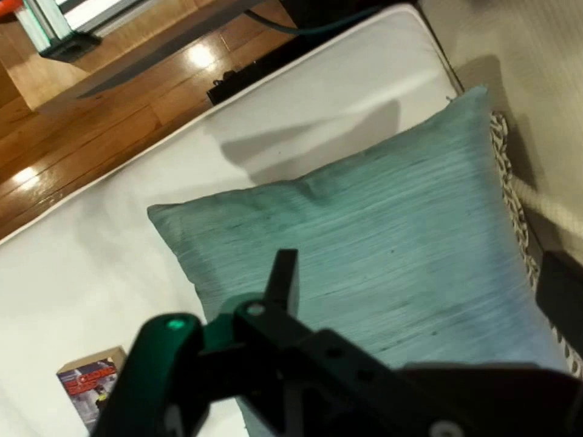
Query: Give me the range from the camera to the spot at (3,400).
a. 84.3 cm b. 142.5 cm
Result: a
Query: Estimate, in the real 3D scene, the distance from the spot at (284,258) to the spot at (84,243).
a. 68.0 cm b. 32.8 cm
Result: a
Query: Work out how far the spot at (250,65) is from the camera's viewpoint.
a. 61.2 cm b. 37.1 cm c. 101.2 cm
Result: c
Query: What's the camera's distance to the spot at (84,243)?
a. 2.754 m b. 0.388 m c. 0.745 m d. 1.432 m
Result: c
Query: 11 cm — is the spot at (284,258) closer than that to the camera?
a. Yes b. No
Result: b
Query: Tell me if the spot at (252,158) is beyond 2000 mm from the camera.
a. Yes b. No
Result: b
